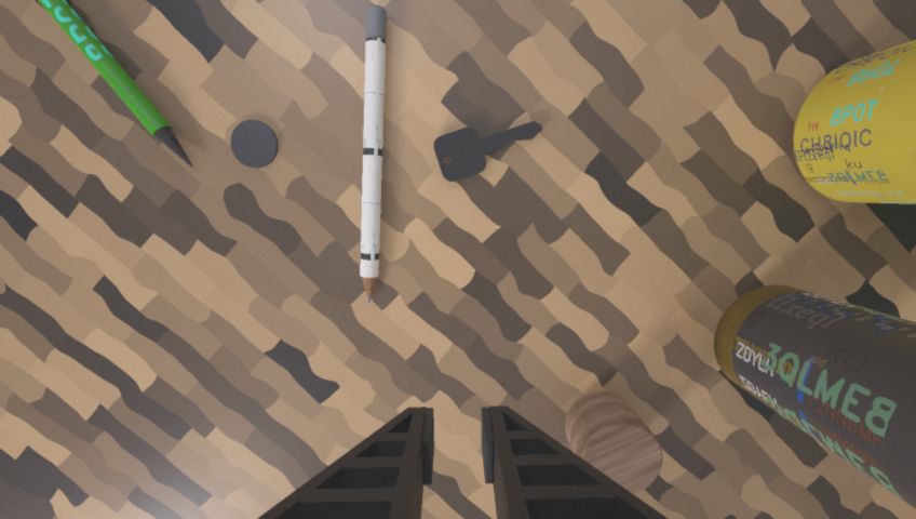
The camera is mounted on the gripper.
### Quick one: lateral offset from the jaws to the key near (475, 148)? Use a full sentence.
The left/right displacement of the key near (475, 148) relative to the tool tip is 0.9 cm to the right.

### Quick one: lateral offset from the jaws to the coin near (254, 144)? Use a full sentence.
The left/right displacement of the coin near (254, 144) relative to the tool tip is 9.8 cm to the left.

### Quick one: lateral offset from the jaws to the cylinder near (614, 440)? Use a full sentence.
The left/right displacement of the cylinder near (614, 440) relative to the tool tip is 7.3 cm to the right.

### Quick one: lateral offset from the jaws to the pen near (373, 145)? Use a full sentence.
The left/right displacement of the pen near (373, 145) relative to the tool tip is 3.9 cm to the left.

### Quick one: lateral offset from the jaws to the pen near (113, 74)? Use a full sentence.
The left/right displacement of the pen near (113, 74) relative to the tool tip is 15.7 cm to the left.

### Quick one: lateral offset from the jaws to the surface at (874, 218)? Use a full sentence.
The left/right displacement of the surface at (874, 218) relative to the tool tip is 20.9 cm to the right.

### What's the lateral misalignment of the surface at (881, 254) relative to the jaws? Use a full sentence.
The TCP must translate sideways to align with the surface at (881, 254), by 21.6 cm to the right.

